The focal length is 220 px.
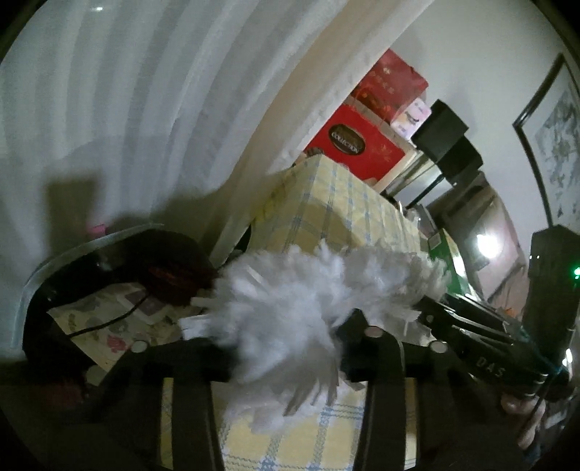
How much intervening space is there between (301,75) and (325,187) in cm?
13.5

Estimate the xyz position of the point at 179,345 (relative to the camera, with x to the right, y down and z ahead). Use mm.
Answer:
(-41, 43, 70)

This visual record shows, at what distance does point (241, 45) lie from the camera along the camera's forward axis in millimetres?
162

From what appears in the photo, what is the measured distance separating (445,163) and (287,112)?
0.927 metres

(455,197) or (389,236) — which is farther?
(455,197)

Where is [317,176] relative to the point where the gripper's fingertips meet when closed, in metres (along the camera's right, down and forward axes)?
(0.032, -0.097, 0.111)

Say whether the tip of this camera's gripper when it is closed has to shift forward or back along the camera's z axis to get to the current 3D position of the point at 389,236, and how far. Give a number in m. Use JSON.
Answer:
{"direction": "forward", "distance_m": 0.112}

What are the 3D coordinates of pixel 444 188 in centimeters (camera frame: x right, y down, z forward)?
(88.8, -25.3, 102.4)

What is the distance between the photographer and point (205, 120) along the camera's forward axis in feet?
0.757

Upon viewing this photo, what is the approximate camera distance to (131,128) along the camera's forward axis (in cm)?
16.0

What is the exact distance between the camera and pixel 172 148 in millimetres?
232

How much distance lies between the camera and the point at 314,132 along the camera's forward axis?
0.281 meters

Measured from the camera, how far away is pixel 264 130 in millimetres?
263

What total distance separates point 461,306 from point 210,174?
343 millimetres

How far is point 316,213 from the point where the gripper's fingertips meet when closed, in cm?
8.8

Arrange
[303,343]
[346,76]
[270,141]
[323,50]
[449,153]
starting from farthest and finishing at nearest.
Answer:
[449,153]
[270,141]
[346,76]
[323,50]
[303,343]

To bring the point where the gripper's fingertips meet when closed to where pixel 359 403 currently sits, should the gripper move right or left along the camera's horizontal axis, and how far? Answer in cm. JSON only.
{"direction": "right", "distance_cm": 4.1}

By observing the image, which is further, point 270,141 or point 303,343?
point 270,141

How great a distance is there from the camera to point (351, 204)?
237 millimetres

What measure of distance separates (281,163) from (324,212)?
0.136m

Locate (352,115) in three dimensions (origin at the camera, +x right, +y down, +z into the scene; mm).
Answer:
(166, -303, 499)

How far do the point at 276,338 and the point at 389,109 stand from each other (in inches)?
26.74

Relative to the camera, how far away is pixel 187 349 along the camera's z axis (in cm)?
6.8

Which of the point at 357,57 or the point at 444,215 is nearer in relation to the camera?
the point at 357,57

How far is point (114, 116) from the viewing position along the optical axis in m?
0.132

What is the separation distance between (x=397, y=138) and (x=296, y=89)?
18.91 inches

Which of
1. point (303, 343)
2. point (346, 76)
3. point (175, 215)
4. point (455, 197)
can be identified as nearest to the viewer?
point (303, 343)
